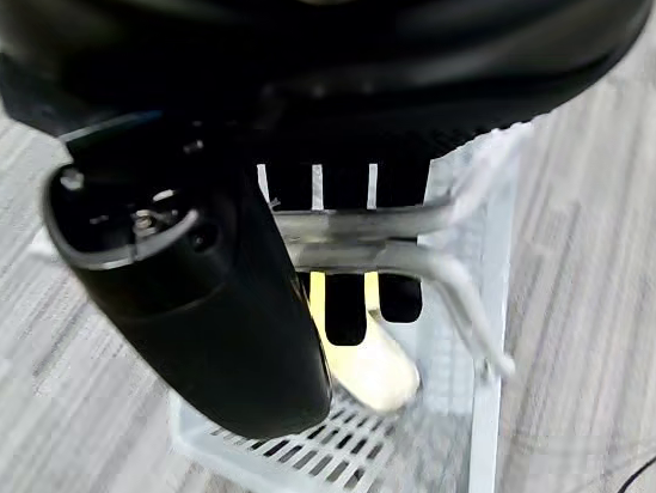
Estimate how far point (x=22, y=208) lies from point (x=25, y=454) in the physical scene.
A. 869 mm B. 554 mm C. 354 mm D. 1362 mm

B

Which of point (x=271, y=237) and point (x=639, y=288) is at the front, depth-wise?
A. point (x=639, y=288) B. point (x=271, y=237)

B

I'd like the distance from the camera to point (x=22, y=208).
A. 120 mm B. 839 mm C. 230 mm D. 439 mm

B

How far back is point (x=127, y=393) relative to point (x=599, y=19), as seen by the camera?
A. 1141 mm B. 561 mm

B

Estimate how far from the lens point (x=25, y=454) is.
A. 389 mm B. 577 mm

B

